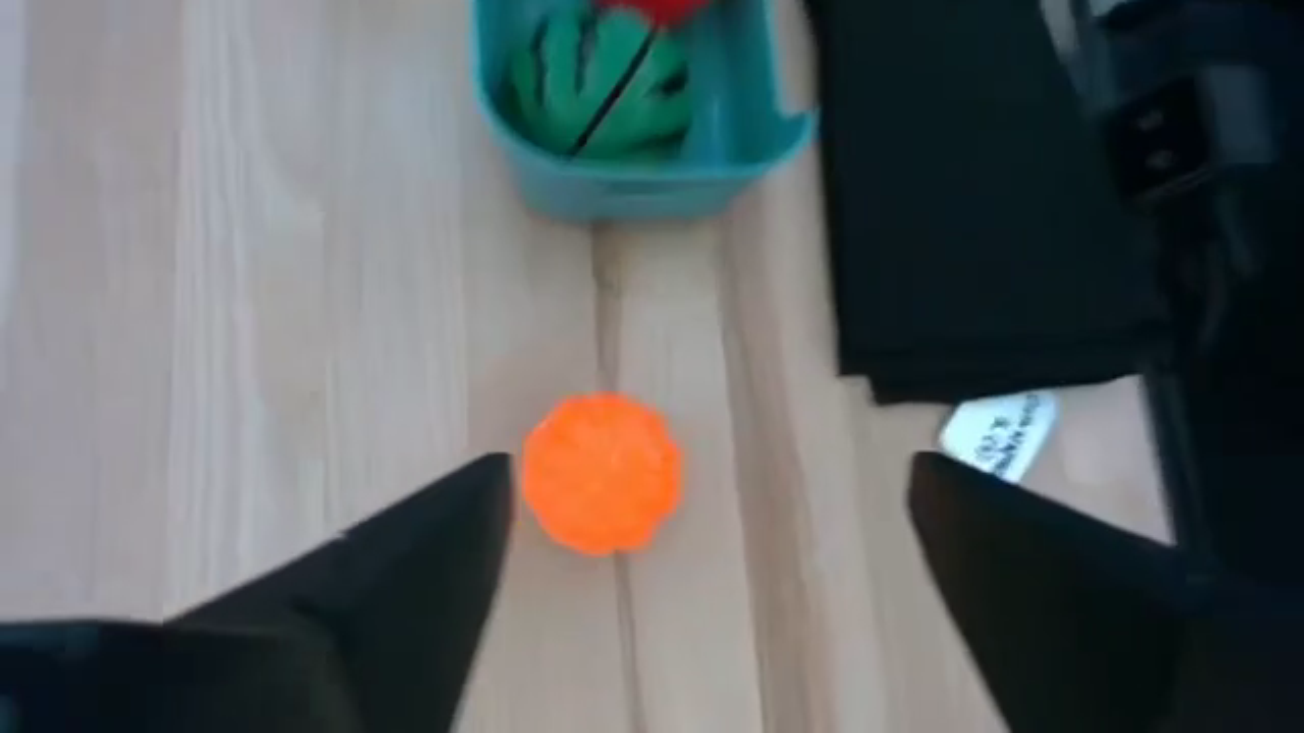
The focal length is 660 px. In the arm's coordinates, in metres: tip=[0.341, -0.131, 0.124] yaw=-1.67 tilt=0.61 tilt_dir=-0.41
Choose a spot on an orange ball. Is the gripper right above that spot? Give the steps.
Orange ball: pixel (600, 461)
Spot straight below the gripper: (626, 506)
Error right in the picture ≈ -0.008 m
Error up in the picture ≈ 0.013 m
Picture right, in the arm's axes = (cos(yaw), sin(yaw)) = (cos(-1.67), sin(-1.67)) = (-0.099, -0.995)
Picture up, in the arm's axes = (-sin(yaw), cos(yaw)) = (0.995, -0.099)
Move = error right * picture right + error up * picture up = -0.008 * (-0.099, -0.995) + 0.013 * (0.995, -0.099) = (0.014, 0.007) m
Goal = tip + move = (0.341, -0.131) + (0.014, 0.007) = (0.355, -0.124) m
Length of the move = sqrt(0.014^2 + 0.007^2) = 0.016 m
Lined up (within 0.02 m)? 0.016 < 0.02, so yes
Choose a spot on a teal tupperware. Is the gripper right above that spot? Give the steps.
Teal tupperware: pixel (744, 135)
Spot straight below the gripper: (626, 506)
Error right in the picture ≈ 0.043 m
Error up in the picture ≈ 0.135 m
Picture right, in the arm's axes = (cos(yaw), sin(yaw)) = (cos(-1.67), sin(-1.67)) = (-0.099, -0.995)
Picture up, in the arm's axes = (-sin(yaw), cos(yaw)) = (0.995, -0.099)
Move = error right * picture right + error up * picture up = 0.043 * (-0.099, -0.995) + 0.135 * (0.995, -0.099) = (0.130, -0.056) m
Goal = tip + move = (0.341, -0.131) + (0.130, -0.056) = (0.471, -0.187) m
Length of the move = sqrt(0.130^2 + (-0.056)^2) = 0.142 m
Lined up (within 0.02 m)? 0.142 >= 0.02, so no
